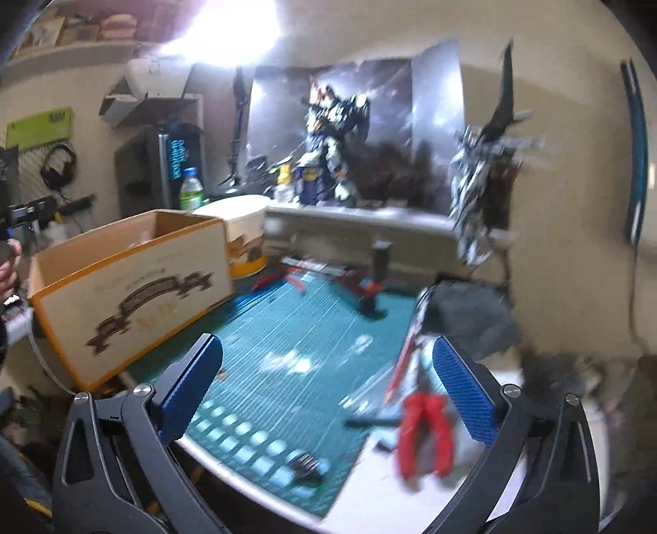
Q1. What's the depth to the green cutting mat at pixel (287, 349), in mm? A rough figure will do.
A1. 332 mm

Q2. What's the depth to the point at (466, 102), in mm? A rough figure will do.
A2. 353 mm

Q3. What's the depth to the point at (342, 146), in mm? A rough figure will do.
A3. 506 mm

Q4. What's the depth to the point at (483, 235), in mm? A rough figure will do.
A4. 359 mm

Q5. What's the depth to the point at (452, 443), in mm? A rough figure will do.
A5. 171 mm

